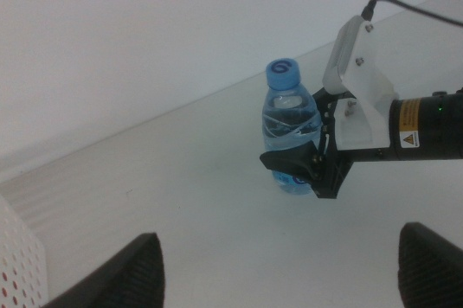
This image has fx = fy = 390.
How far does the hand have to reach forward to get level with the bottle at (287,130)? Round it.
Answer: ~10 inches
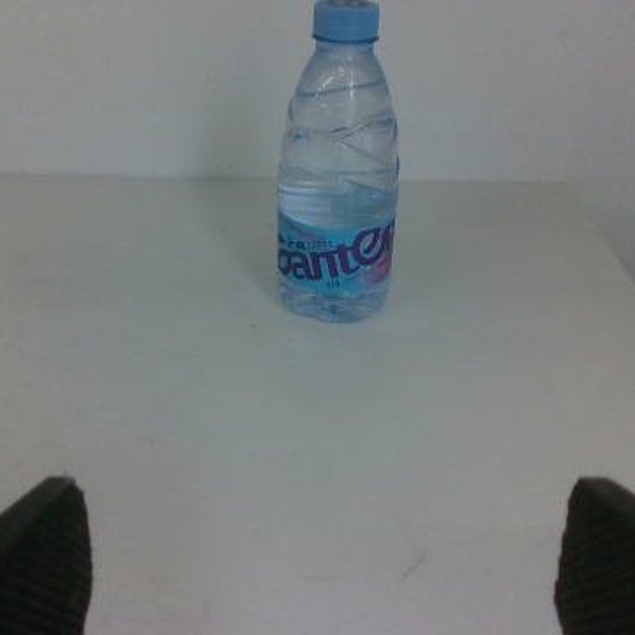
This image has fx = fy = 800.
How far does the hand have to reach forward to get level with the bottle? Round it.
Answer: ~12 inches
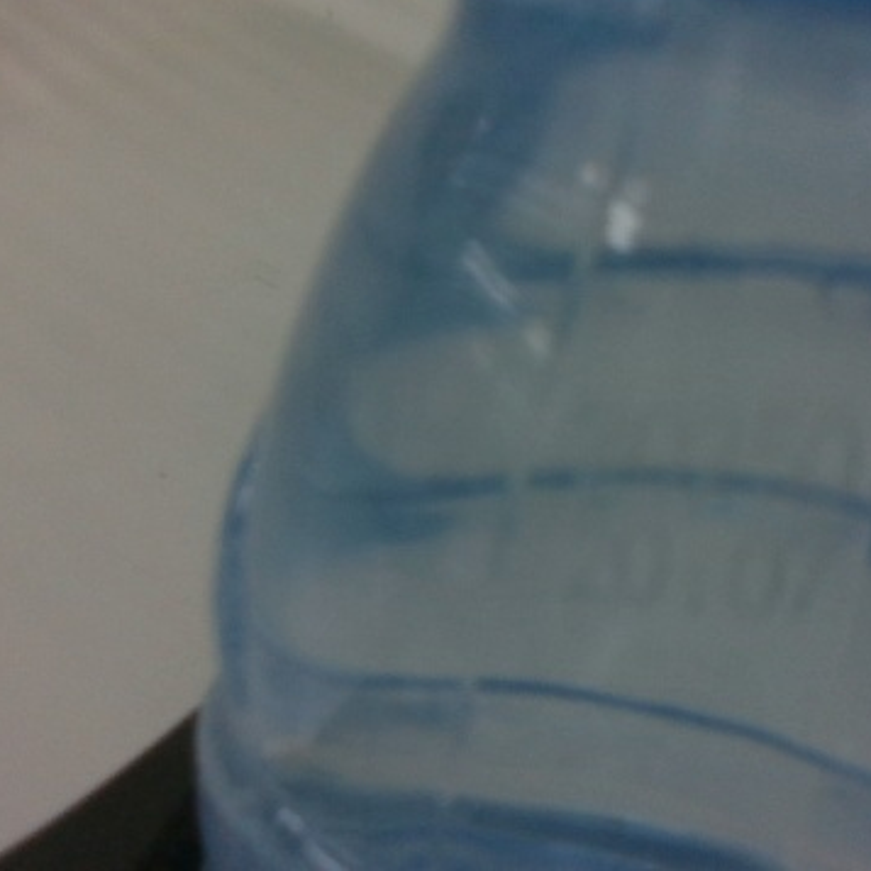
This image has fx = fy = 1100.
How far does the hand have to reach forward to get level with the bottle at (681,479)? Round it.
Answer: ~6 inches
